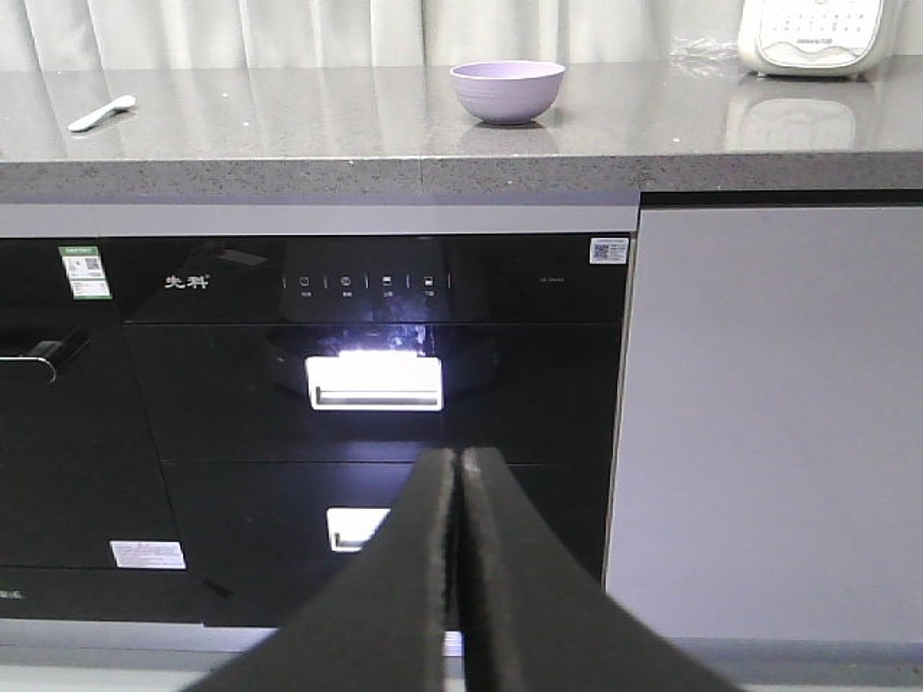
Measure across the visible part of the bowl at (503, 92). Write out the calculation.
Actual span ≈ 11.5 cm
Edge pixels: (456, 92), (557, 92)
Span in the image = 557 − 456 = 101 px
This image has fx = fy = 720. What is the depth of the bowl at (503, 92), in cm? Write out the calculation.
Depth = focal length × actual span / span in the image = 720 × 11.5 / 101 = 82.0 cm
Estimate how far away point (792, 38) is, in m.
1.02
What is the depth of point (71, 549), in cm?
104.5
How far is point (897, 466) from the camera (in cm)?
89.3
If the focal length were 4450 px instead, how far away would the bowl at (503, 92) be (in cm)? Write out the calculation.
Depth = focal length × actual span / span in the image = 4450 × 11.5 / 101 = 506.7 cm
